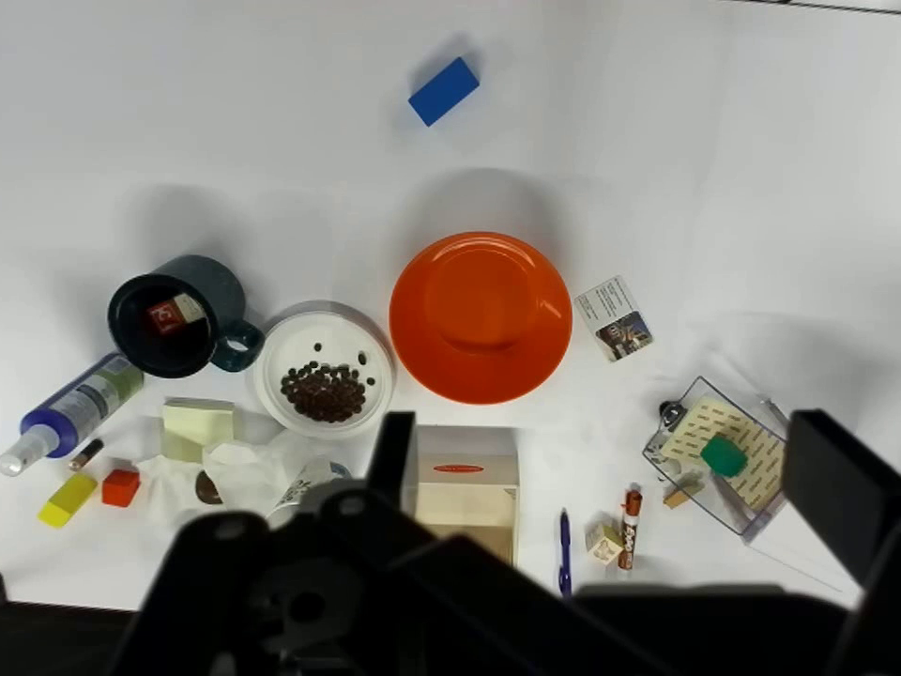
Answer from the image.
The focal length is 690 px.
- Please estimate how far the wooden box at (467, 469) lies from the orange bowl at (481, 317).
- 16.8 cm
- Please estimate how far the spray bottle at (87, 405) lies from the small patterned cube at (604, 541).
- 56.2 cm
- Please estimate how far the blue block at (444, 90) lies from the purple pen at (565, 554).
- 53.7 cm
- camera to the blue block distance pls
- 59.1 cm
- will need to grip the orange bowl, how wide is it
- 17.7 cm
- The dark mug and the small patterned cube: which of them is farther from the lens?
- the small patterned cube
- How far back from the lens is the spray bottle?
- 65.4 cm
- From the camera's point of view, is the purple pen or the orange bowl farther away?
- the purple pen
